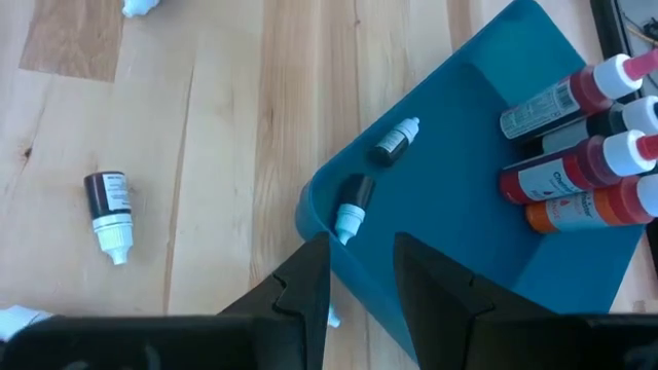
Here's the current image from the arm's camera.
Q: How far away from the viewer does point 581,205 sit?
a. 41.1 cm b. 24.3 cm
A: b
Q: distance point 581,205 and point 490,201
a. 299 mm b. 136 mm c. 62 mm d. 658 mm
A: c
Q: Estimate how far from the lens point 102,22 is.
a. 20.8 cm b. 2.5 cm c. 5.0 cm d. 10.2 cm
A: a
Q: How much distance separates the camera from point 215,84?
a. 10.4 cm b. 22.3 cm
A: b
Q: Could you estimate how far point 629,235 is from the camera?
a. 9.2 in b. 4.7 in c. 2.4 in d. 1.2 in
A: a
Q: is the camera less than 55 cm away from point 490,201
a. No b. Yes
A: b
